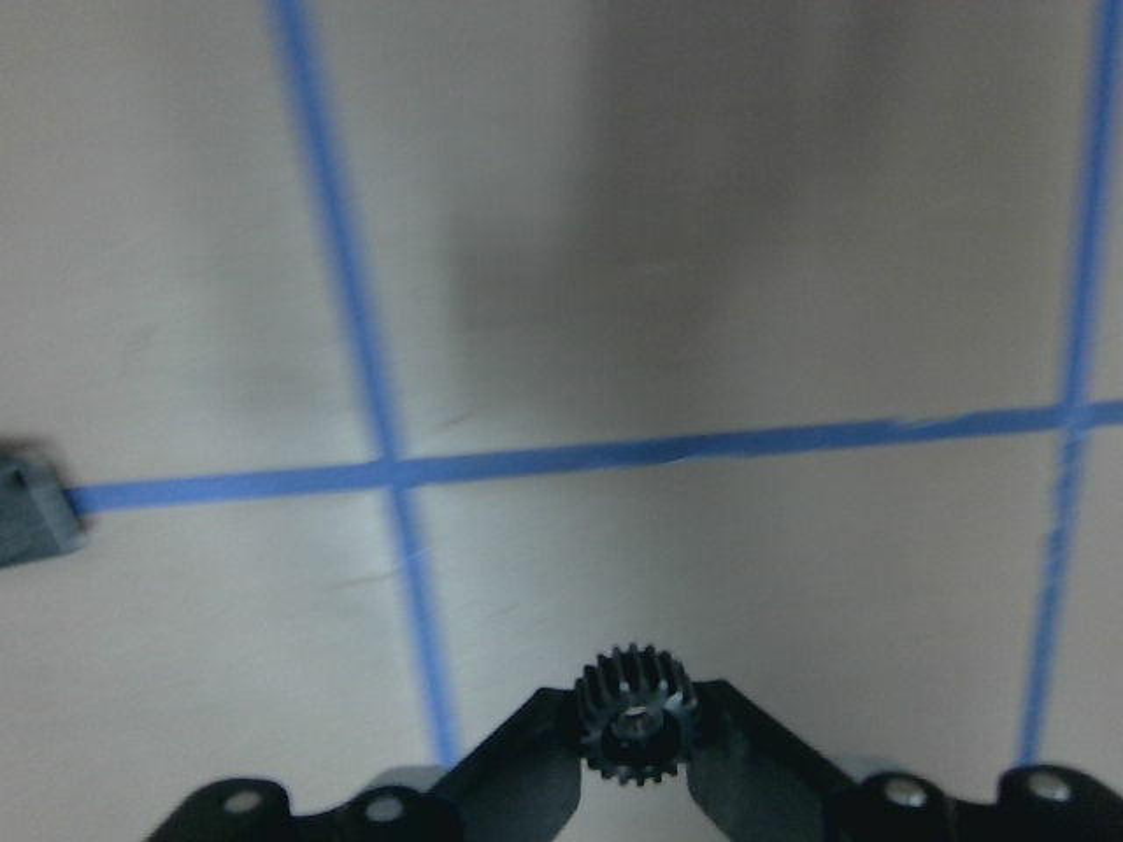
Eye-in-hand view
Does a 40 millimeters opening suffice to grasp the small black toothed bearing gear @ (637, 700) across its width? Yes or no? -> Yes.
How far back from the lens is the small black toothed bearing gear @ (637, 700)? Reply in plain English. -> The camera is 138 millimeters from the small black toothed bearing gear @ (637, 700).
